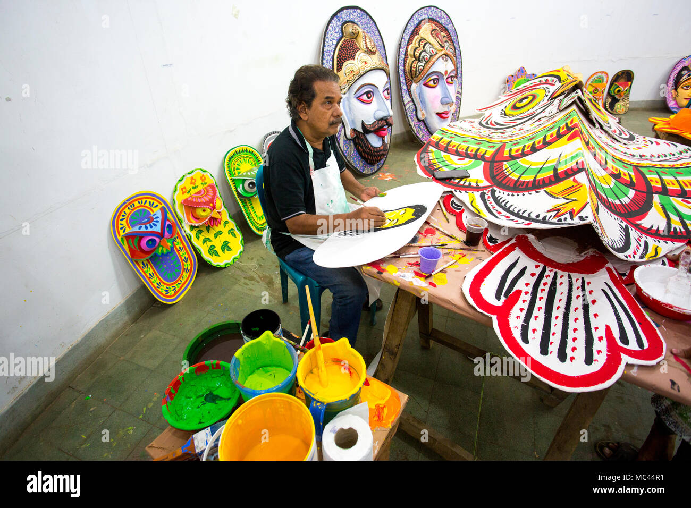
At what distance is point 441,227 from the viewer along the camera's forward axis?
5.08ft

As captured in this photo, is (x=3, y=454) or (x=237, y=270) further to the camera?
(x=237, y=270)

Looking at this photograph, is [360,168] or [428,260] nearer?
[428,260]

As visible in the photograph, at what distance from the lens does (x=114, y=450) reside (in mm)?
1551

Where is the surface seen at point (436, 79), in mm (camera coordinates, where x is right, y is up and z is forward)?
(1328, 2544, 4582)

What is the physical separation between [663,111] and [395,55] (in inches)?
285

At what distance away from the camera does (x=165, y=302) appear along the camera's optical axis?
7.82 ft

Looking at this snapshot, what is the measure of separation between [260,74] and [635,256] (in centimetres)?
310

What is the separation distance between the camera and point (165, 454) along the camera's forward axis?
92 centimetres

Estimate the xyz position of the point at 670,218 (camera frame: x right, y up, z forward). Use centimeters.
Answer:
(155, 17, 150)

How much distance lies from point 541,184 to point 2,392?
2.85m

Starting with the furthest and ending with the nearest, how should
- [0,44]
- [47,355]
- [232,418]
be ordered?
[47,355], [0,44], [232,418]

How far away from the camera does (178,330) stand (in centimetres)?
221

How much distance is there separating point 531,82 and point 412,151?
2509mm

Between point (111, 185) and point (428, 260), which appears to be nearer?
point (428, 260)

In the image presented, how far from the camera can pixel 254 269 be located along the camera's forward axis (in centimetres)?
282

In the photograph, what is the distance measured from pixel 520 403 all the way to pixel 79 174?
287 centimetres

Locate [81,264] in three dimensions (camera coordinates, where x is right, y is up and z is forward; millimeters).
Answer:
(-1600, -66, 1906)

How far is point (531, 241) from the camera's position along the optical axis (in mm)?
1363

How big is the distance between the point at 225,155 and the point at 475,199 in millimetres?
2263

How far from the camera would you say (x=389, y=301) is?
8.34ft

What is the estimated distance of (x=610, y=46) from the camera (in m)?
7.14

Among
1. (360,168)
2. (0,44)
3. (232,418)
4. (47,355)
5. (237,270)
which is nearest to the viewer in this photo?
(232,418)
